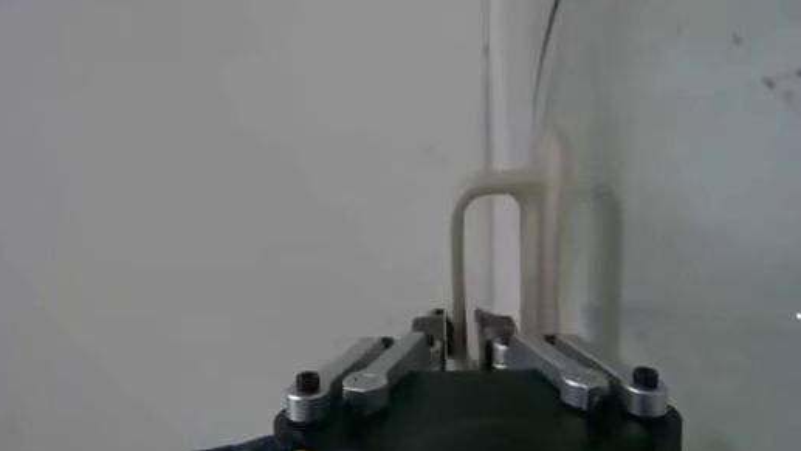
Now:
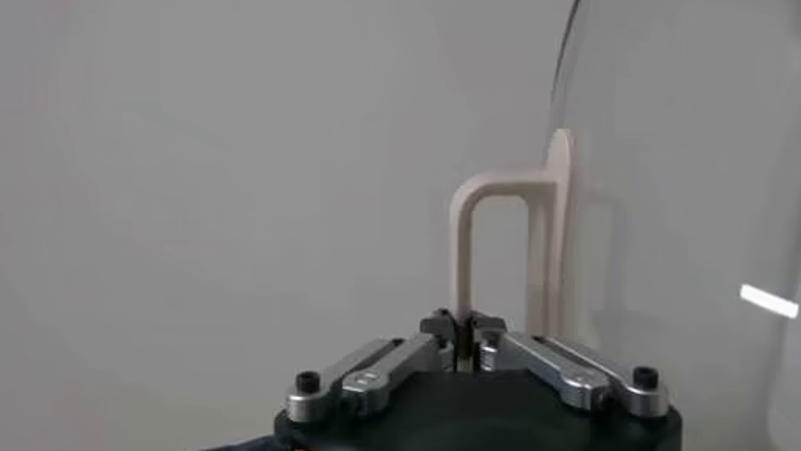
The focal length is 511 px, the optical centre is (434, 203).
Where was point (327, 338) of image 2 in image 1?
[76, 335]
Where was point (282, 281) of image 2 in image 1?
[14, 285]
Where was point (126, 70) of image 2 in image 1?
out of view
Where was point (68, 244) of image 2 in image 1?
out of view
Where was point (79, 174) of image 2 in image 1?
out of view
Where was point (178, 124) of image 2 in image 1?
out of view
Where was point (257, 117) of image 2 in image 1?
out of view
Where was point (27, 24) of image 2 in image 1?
out of view
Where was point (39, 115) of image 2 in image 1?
out of view
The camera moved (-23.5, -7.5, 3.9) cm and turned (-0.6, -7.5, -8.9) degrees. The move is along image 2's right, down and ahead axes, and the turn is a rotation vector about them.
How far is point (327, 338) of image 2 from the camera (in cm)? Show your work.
In image 1: (76, 335)
Lens distortion: small
Corrected for the turn = (76, 335) rotated by (0.6, 7.5, 8.9) degrees = (154, 272)
Shift in x = 154 - 327 = -173 px
Pixels from centre = 154 - 434 = -280 px
Depth = (focal length · move right - pixels from centre · move ahead) / shift = (511 · (-23.5) - (-280) · 3.9) / (-173) = (-12008.5 - (-1092)) / (-173) = -10916.5 / (-173) = 63.1 cm
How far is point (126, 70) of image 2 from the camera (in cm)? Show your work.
In image 1: out of view, so can't triangulate
Estimated depth ≈ 56.2 cm
